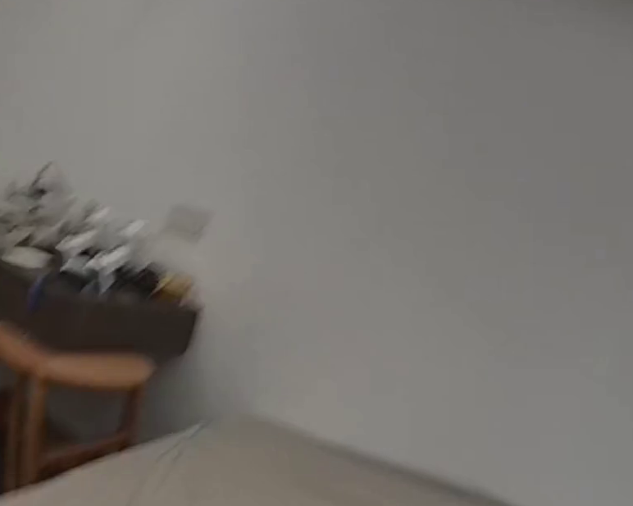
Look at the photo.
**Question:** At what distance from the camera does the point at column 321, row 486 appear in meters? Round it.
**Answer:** ~1.0 m

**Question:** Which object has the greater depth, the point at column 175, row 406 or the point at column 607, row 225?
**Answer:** the point at column 175, row 406

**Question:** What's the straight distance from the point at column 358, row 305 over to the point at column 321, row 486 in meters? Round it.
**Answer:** ~0.6 m

